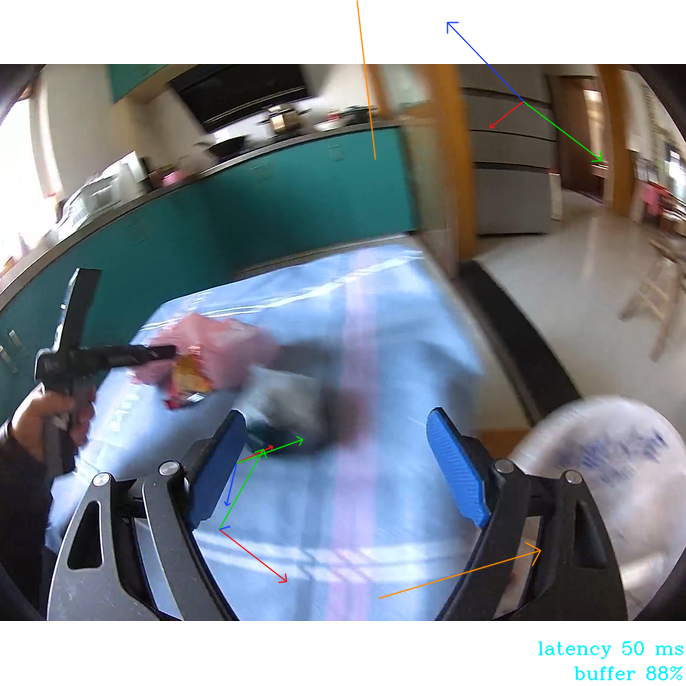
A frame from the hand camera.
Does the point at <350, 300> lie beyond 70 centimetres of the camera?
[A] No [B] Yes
[A]
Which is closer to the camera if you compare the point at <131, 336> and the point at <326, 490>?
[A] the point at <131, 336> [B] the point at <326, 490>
[B]
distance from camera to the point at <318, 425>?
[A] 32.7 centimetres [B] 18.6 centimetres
[B]
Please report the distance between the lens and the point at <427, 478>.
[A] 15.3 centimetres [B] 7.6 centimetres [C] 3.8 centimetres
[A]
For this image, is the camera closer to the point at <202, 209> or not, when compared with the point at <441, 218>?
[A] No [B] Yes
[A]
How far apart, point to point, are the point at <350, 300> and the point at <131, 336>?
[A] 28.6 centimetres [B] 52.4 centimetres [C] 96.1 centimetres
[C]
